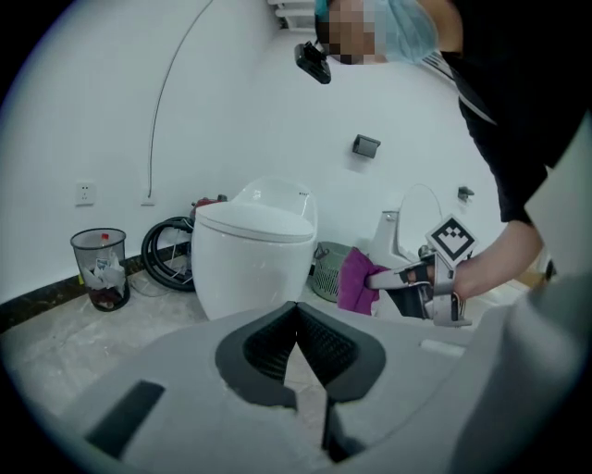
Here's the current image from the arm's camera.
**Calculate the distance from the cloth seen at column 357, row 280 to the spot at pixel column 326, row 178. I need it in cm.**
approximately 88.5 centimetres

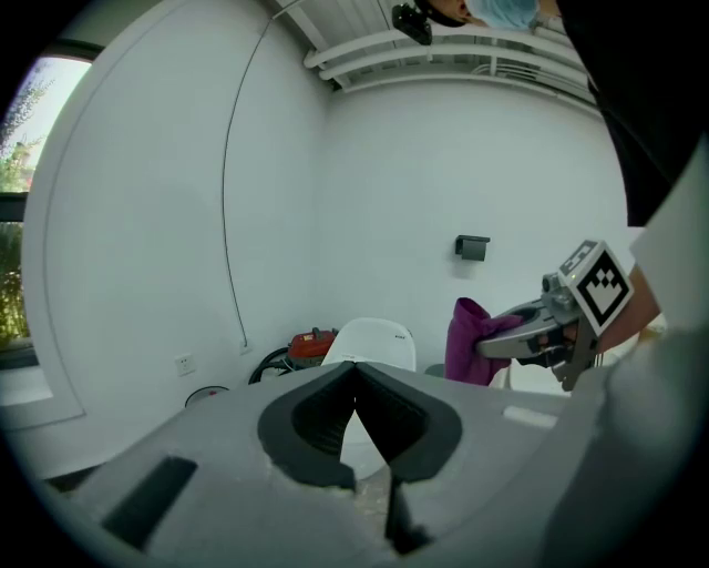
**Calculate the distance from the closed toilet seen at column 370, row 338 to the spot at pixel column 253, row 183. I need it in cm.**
approximately 100.5 centimetres

